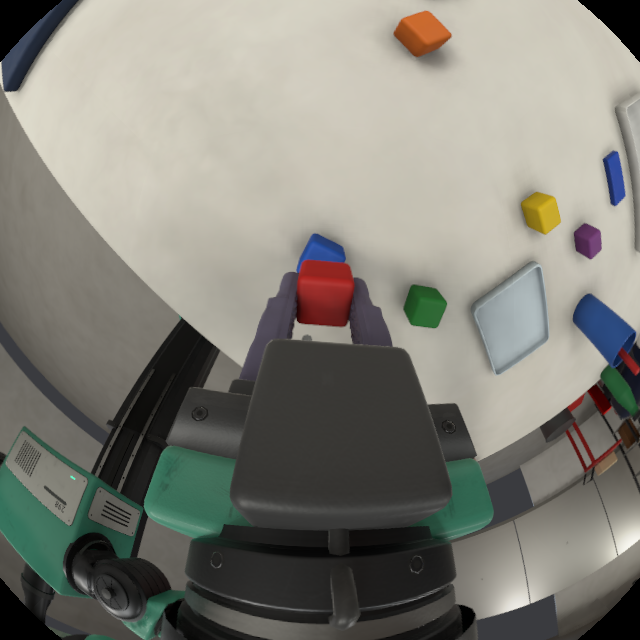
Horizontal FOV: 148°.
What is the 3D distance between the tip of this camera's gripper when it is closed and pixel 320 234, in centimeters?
6.8

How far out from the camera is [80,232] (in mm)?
955

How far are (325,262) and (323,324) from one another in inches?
1.53

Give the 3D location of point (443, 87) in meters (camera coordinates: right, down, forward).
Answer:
(0.105, -0.198, 0.125)

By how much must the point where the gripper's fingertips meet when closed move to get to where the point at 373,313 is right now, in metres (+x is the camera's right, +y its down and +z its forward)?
(0.025, 0.020, -0.042)

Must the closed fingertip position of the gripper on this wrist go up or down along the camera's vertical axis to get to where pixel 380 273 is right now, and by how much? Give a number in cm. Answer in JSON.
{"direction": "up", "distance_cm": 2.1}

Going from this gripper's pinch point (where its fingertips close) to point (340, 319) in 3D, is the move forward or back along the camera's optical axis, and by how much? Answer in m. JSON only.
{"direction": "back", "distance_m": 0.022}

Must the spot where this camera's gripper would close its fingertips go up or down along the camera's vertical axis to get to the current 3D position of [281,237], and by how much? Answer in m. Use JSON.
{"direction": "up", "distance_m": 0.051}

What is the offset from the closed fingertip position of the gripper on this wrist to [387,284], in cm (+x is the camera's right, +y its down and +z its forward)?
(6.4, -1.2, 6.9)

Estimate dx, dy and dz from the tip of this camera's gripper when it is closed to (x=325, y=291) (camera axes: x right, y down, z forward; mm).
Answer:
(0, 8, -32)

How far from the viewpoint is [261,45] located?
4.28 inches

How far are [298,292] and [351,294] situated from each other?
0.030 meters

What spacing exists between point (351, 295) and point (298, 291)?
3.0 centimetres

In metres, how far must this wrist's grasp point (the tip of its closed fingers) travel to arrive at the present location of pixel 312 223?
0.072

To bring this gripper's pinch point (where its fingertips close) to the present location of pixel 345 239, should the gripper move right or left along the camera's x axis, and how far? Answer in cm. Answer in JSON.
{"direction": "right", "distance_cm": 2.0}

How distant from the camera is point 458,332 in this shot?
267 mm

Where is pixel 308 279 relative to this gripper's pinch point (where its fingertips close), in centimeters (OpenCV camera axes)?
(-0.9, 0.1, -3.5)

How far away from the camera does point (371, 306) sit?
130mm

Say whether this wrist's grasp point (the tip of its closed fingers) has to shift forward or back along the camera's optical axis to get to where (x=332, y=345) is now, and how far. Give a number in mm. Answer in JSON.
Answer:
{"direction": "back", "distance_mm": 117}

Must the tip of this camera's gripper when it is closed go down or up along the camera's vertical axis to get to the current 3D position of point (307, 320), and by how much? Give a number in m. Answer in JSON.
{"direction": "down", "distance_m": 0.024}
